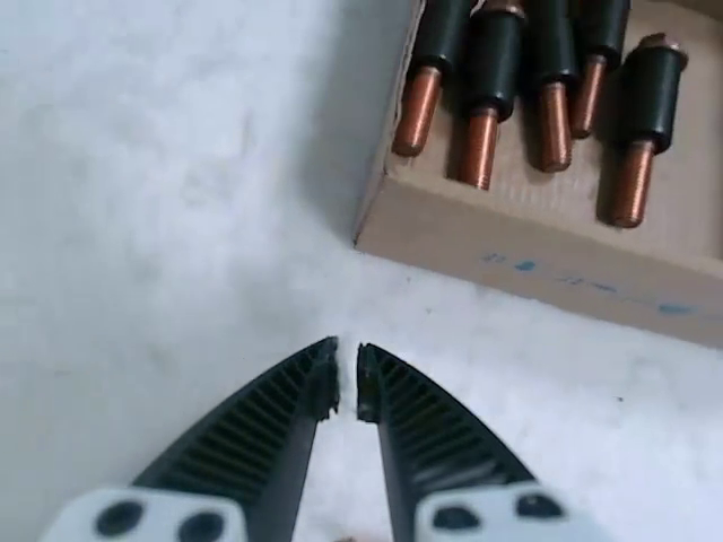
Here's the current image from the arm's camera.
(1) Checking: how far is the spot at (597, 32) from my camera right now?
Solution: 0.198 metres
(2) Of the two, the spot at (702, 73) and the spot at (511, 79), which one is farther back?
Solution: The spot at (702, 73)
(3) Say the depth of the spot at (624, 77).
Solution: 0.208 metres
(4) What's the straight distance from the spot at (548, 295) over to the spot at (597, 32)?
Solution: 0.108 metres
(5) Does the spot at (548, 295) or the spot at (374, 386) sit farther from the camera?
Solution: The spot at (548, 295)
